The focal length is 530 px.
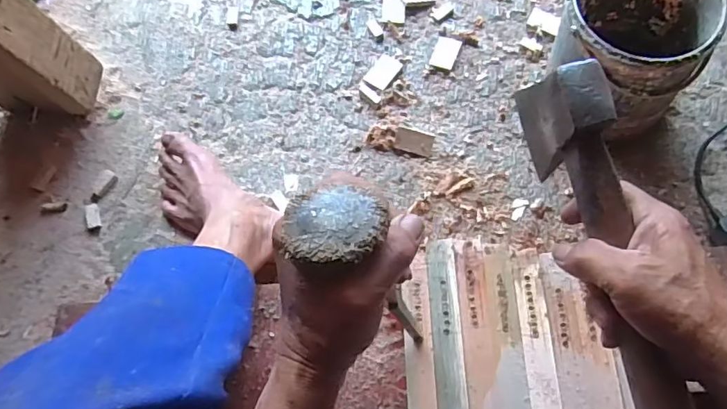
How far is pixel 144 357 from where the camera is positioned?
0.43 meters

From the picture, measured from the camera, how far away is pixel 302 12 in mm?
858

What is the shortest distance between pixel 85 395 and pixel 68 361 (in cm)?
4.3

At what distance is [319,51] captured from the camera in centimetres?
83.0

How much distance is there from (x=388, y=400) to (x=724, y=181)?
53.0 cm

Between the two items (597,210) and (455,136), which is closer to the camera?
(597,210)

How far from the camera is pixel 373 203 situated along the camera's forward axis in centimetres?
29.2

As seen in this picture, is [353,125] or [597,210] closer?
[597,210]

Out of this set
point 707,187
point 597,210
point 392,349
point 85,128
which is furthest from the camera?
point 85,128

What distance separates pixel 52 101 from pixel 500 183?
2.002ft

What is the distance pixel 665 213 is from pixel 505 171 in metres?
0.40

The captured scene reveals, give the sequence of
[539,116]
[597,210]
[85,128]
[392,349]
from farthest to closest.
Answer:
1. [85,128]
2. [392,349]
3. [539,116]
4. [597,210]

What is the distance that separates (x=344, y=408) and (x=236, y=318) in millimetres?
159

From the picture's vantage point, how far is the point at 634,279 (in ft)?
0.98

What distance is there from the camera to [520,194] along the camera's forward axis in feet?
2.31

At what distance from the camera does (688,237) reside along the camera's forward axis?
0.31 m

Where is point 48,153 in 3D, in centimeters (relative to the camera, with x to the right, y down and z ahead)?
(-43.8, -7.3, 78.4)

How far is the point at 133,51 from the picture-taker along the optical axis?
33.49 inches

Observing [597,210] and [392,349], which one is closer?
[597,210]

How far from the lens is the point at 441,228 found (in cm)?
70.2

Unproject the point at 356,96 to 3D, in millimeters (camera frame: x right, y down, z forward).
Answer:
(-7, -164, 797)

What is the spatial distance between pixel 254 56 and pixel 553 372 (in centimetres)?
62.4

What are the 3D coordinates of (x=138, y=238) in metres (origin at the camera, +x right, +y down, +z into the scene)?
(-0.296, 0.044, 0.741)
